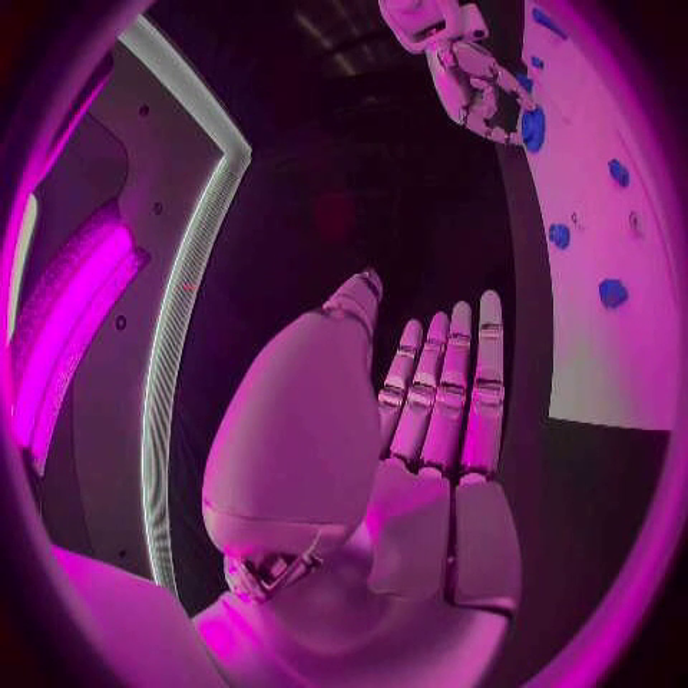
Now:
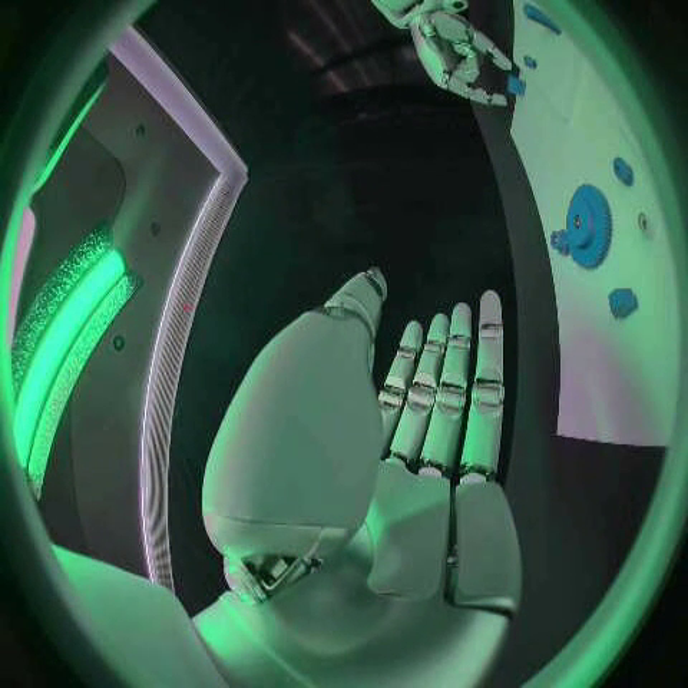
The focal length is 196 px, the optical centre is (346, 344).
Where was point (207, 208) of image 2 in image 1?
[209, 189]
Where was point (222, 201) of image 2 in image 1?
[225, 181]
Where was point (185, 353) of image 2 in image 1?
[186, 336]
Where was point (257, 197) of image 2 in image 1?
[260, 179]
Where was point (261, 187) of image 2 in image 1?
[265, 169]
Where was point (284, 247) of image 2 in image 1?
[287, 230]
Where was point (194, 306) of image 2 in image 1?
[195, 287]
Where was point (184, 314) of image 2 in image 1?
[185, 295]
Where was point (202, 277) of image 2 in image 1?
[204, 258]
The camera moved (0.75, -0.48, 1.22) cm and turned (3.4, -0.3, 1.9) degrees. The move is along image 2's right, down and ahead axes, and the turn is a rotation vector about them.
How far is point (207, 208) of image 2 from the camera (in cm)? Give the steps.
Same point in image 1: (209, 189)
Lens distortion: too large to triangulate
Depth by eye ≈ 114.4 cm
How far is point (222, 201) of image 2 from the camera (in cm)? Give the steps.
Same point in image 1: (225, 181)
Lens distortion: too large to triangulate
Depth by eye ≈ 123.8 cm
